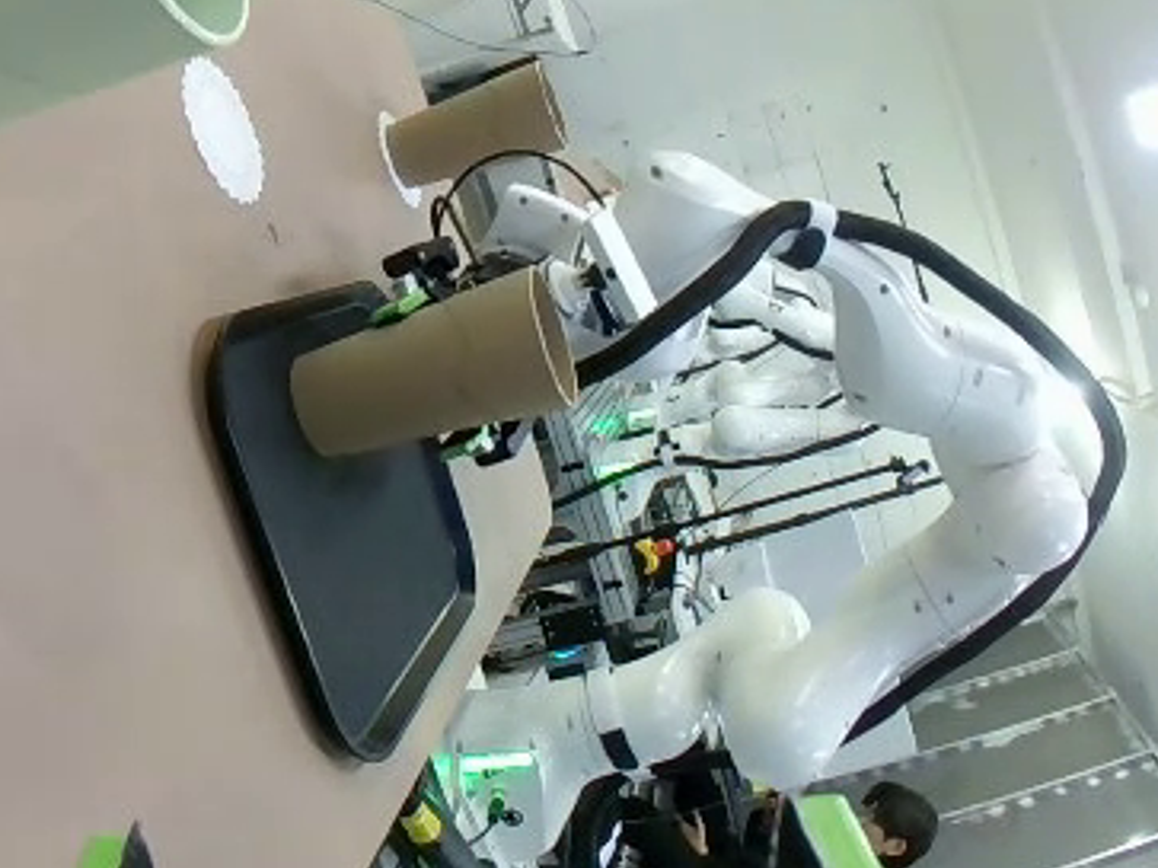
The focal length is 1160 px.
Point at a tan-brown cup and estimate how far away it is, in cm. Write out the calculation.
Location: (473, 359)
Opposite edges: (301, 419), (561, 332)
Size in the image = sqrt((561 - 301)^2 + (419 - 332)^2) = 274 px
True size: about 16.6 cm
Depth = focal length * true size / size in the image = 1160 * 16.6 / 274 = 70.3 cm
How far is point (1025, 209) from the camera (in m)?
4.43
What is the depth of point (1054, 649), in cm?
490.2
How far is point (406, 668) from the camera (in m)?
0.78
